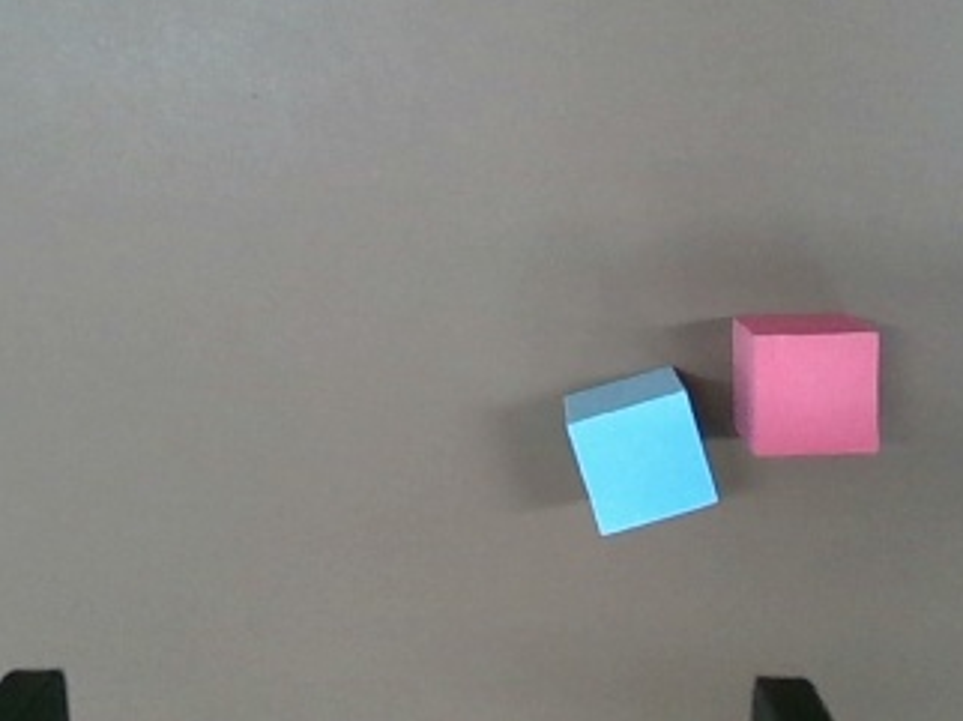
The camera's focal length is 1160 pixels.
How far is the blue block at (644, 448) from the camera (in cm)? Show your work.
Actual span ≈ 5.9 cm
Opposite edges: (581, 468), (699, 432)
Apparent span = sqrt((699 - 581)^2 + (468 - 432)^2) = 123 px
Distance from the camera = focal length * actual span / apparent span = 1160 * 5.9 / 123 = 55.6 cm
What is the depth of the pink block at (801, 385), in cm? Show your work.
Actual span ≈ 6.6 cm
Opposite edges: (737, 385), (877, 385)
Apparent span = 877 - 737 = 140 px
Distance from the camera = focal length * actual span / apparent span = 1160 * 6.6 / 140 = 54.7 cm
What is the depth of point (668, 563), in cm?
63.3
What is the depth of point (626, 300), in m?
0.613
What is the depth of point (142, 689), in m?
0.656
